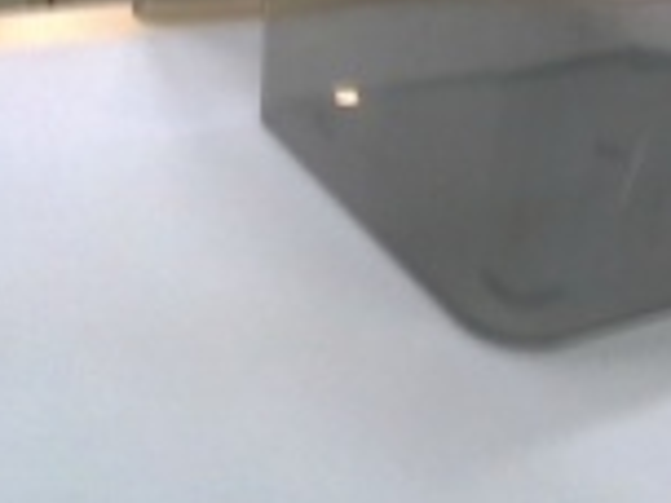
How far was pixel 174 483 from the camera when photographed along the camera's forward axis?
20.5cm

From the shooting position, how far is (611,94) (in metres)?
0.22

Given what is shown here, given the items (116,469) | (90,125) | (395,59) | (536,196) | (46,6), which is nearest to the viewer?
(116,469)

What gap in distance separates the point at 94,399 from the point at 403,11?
12.7 centimetres

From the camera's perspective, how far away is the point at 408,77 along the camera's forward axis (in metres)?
0.26

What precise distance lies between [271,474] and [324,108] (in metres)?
0.13

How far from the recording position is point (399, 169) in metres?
0.27

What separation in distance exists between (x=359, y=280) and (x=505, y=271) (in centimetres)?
4.6

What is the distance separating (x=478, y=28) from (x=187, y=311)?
0.341ft

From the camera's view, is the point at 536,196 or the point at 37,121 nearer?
the point at 536,196

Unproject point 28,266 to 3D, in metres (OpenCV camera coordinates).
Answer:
(-0.085, 0.004, 0.262)

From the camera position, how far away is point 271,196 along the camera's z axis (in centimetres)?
30.7

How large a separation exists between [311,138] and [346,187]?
27 mm

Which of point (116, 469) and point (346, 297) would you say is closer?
point (116, 469)

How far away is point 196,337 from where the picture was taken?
0.25 metres

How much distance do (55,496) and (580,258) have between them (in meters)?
0.14

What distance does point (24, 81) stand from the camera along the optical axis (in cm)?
36.1

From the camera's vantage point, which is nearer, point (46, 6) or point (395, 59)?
point (395, 59)

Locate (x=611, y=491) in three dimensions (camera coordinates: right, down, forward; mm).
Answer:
(59, 52, 217)

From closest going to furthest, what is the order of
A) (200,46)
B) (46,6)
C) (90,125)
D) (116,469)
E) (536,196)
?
(116,469) → (536,196) → (90,125) → (200,46) → (46,6)

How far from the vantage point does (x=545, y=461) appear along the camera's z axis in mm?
223

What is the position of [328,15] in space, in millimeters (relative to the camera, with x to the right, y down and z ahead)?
(-2, -73, 290)

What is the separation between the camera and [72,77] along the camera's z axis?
0.37 m
